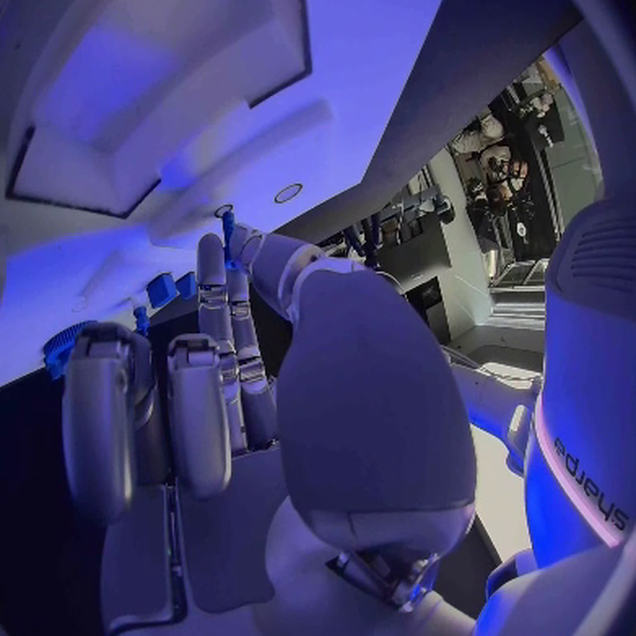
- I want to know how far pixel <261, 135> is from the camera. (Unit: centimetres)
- 8.4 cm
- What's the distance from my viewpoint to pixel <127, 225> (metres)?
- 0.076 m
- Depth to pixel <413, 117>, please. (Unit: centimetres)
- 14.7 cm
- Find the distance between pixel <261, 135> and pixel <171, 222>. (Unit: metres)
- 0.060 m
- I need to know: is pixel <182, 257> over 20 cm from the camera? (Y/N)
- N
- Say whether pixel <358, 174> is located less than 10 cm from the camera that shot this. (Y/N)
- N
